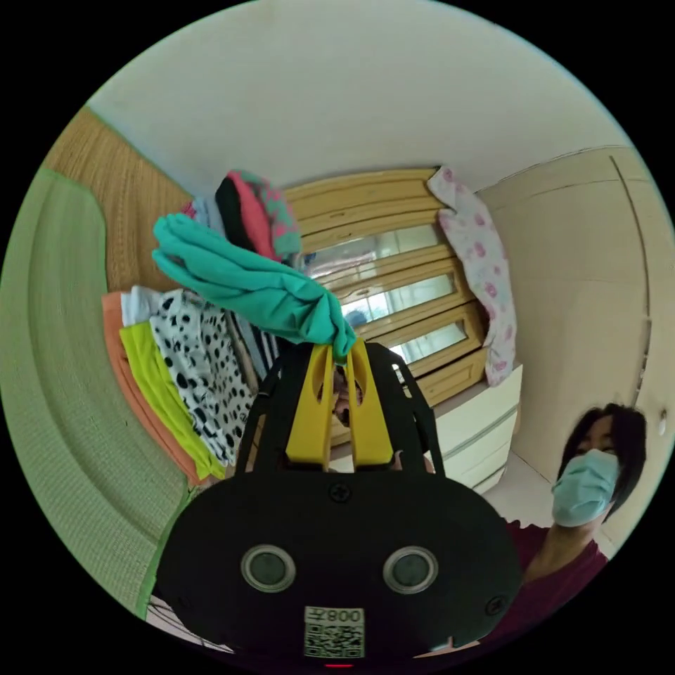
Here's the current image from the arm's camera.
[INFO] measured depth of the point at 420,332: 187 centimetres.
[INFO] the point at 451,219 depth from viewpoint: 160 centimetres.
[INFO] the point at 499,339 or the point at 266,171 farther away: The point at 499,339.
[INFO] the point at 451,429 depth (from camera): 202 centimetres.
